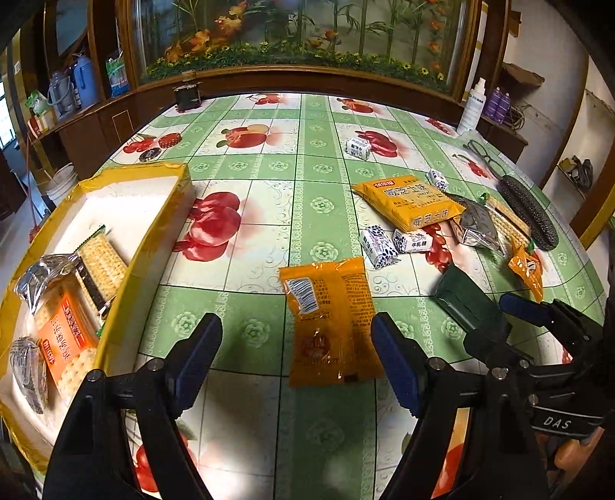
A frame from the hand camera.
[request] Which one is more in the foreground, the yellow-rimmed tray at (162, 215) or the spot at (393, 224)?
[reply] The yellow-rimmed tray at (162, 215)
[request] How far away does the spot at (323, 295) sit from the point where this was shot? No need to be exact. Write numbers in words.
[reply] One hundred fifty millimetres
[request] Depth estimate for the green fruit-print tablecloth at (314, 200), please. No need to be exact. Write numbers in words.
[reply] Two hundred thirty-two millimetres
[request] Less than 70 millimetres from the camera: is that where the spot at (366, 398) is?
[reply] No
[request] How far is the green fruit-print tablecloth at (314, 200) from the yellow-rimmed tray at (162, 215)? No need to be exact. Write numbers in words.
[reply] One hundred forty-three millimetres
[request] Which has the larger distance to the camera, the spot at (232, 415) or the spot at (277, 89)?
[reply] The spot at (277, 89)
